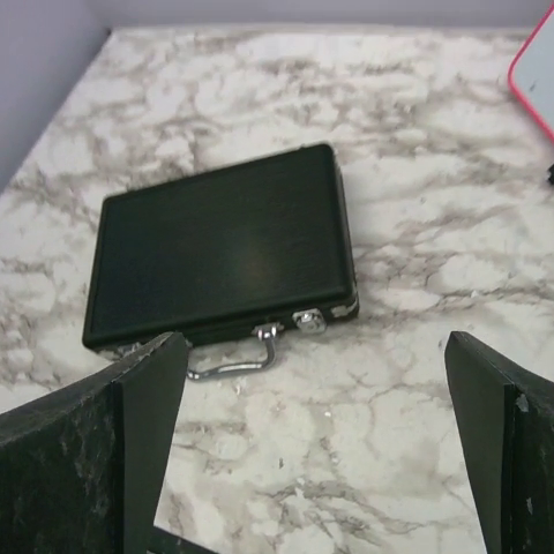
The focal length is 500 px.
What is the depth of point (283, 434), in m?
0.50
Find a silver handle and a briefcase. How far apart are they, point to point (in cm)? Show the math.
Silver handle: pixel (266, 331), depth ≈ 52.0 cm
Briefcase: pixel (225, 253), depth ≈ 54.2 cm
Offset in the image plane ≈ 9.5 cm
Depth offset = 54.2 - 52.0 = 2.2 cm
Distance = √(offset in the image plane² + depth offset²) = √(9.5² + 2.2²) = 9.8 cm
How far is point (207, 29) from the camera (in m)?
0.85
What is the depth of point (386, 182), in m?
0.61
